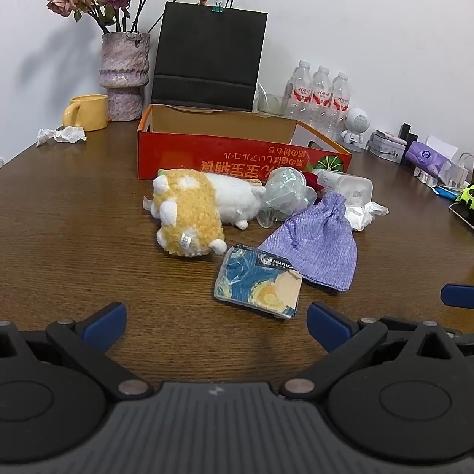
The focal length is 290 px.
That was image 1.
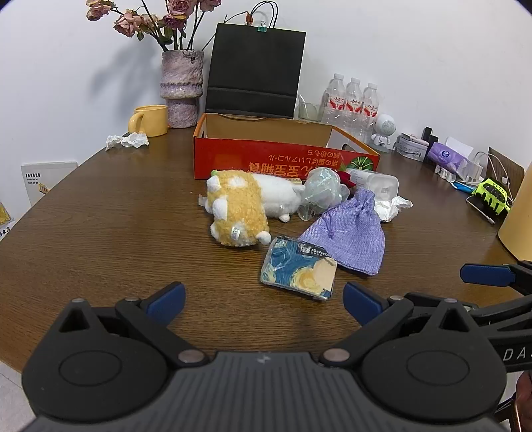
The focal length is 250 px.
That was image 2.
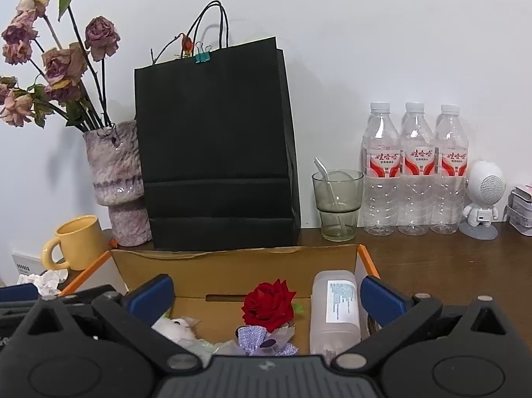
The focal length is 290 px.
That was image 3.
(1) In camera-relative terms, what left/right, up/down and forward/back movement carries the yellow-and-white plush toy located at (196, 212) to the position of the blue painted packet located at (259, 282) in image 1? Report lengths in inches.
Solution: Right 2.0in / down 2.2in / back 0.6in.
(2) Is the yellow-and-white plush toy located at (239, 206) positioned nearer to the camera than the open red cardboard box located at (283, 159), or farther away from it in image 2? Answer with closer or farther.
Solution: Closer.
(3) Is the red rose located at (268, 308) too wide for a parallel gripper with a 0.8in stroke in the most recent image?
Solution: Yes.
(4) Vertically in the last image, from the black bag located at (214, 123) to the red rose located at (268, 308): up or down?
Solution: Down.
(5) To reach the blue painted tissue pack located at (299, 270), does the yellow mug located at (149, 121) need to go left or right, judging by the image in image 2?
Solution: Right.
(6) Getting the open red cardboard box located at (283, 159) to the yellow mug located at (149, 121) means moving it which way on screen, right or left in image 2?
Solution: Left.
